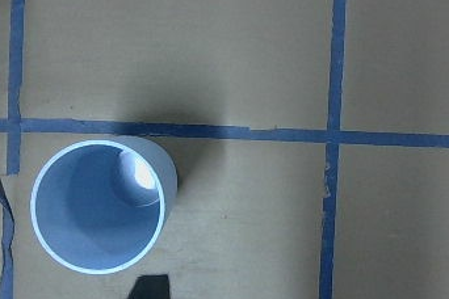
Input: I'm aiming for the cup near <105, 206>: left or right from here?
a: right
b: left
Output: b
Input: Along the gripper's forward direction, how far do the fingertips have left to the cup near <105, 206>?
a: 18.6 cm
b: 28.0 cm
c: 12.4 cm
Output: b
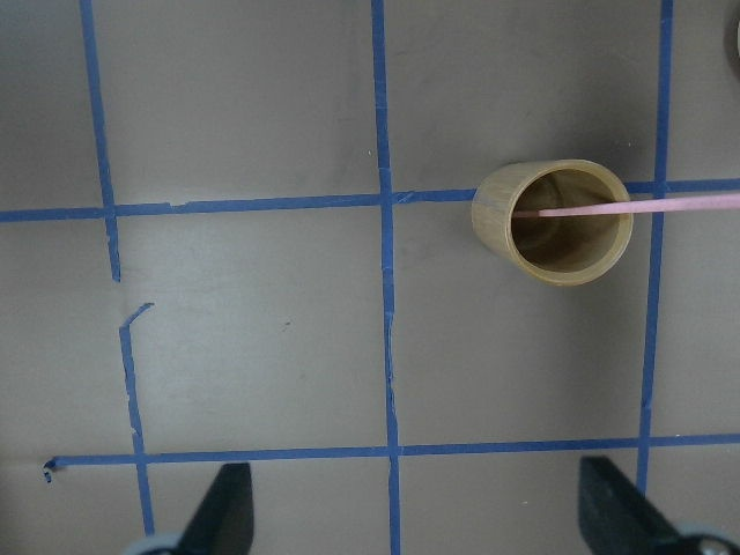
Input: I'm aiming for the holder near <495, 217>: left or right from here?
a: right
b: left
Output: a
Input: Along the gripper's forward direction, how far do the fingertips have left to the holder near <495, 217>?
a: 22.4 cm
b: 48.0 cm
Output: a
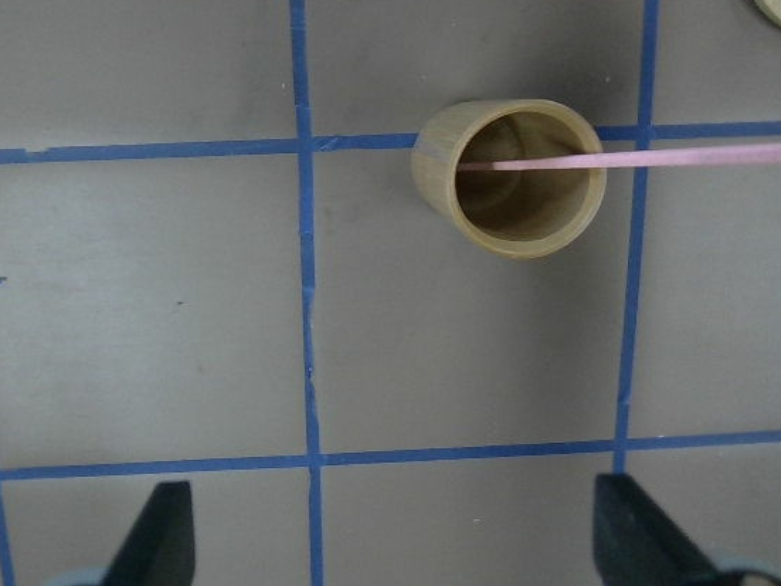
Input: I'm aiming for the holder near <508, 219>: left or right from here?
a: right
b: left
Output: a
Input: Along the gripper's forward direction, how far do the fingertips have left to the holder near <508, 219>?
a: 50.1 cm
b: 13.9 cm
c: 95.0 cm
d: 26.4 cm
Output: d
